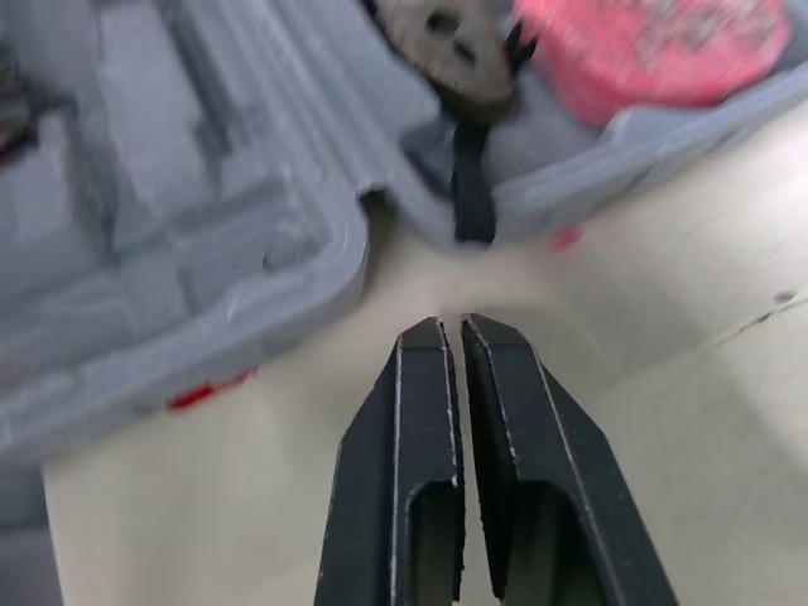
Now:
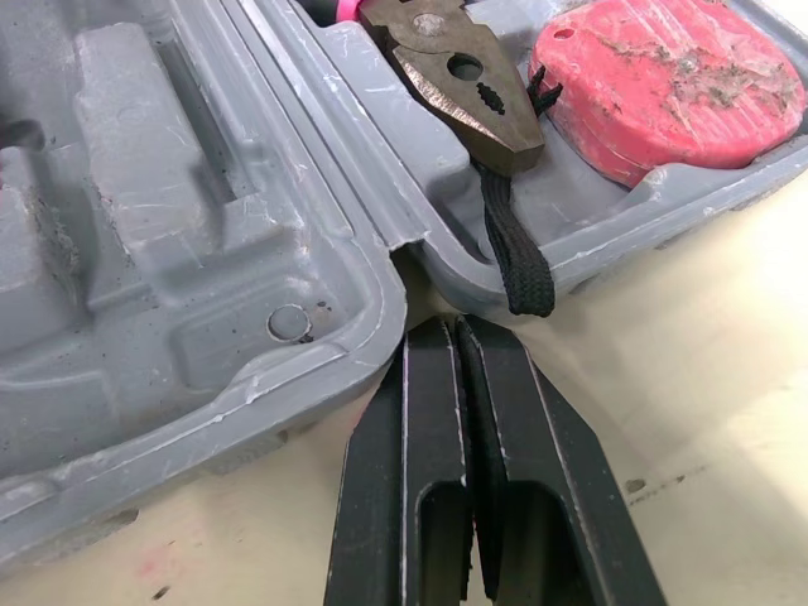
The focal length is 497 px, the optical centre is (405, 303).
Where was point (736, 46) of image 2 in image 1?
out of view
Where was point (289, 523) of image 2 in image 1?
[277, 428]
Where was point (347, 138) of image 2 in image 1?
[328, 94]
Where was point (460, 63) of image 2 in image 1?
[439, 19]
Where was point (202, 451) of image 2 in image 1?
[190, 354]
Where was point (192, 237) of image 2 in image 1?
[192, 187]
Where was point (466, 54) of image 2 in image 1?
[445, 9]
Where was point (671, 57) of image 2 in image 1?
[645, 3]
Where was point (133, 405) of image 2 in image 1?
[149, 328]
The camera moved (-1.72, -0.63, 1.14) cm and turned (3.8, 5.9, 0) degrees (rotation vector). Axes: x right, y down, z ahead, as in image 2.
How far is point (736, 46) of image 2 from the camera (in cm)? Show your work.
In image 1: out of view, so can't triangulate
Depth by eye ≈ 10.8 cm
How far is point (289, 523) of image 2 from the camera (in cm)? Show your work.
In image 1: (277, 428)
Lens distortion: small
Corrected for the turn = (277, 428) rotated by (-3.8, -5.9, 0) degrees = (218, 469)
Disparity in x = 218 - 289 = -71 px
Pixels from centre = 218 - 405 = -187 px
Depth = (focal length × move right - pixels from centre × move ahead) / disparity = (497 × (-1.72) - (-187) × 1.14) / (-71) = (-854.84 - (-213.18)) / (-71) = -641.66 / (-71) = 9.0 cm
